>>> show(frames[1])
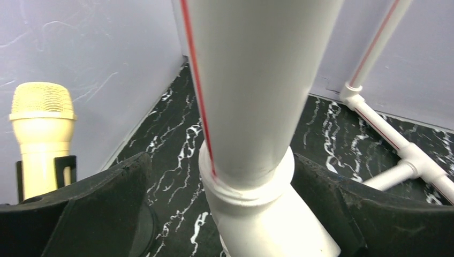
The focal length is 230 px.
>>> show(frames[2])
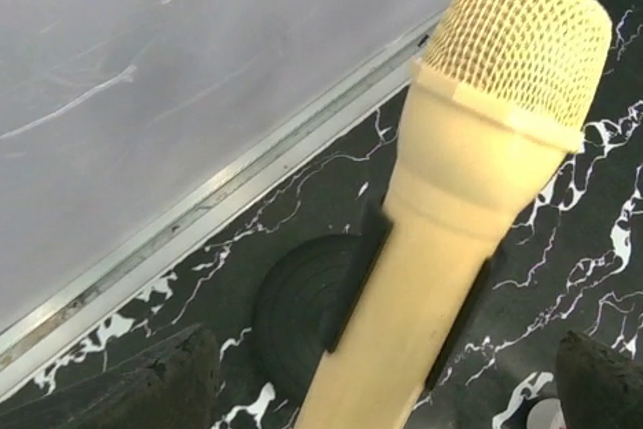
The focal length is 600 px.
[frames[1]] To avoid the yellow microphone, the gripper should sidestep right.
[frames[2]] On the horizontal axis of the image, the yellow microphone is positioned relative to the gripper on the right.
